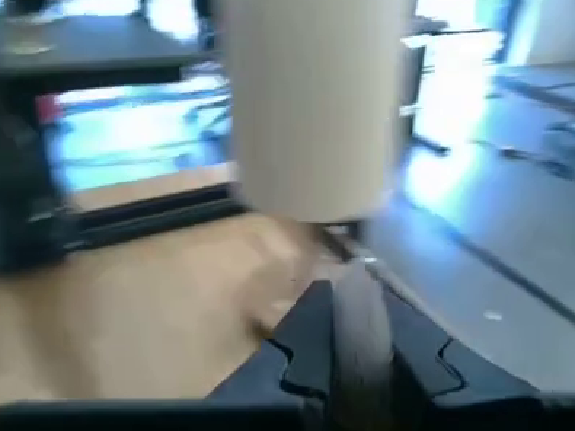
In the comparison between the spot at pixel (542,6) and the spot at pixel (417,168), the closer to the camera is the spot at pixel (417,168).
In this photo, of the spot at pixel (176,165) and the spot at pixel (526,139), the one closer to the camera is the spot at pixel (176,165).
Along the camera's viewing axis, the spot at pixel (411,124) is 3.6 m out.
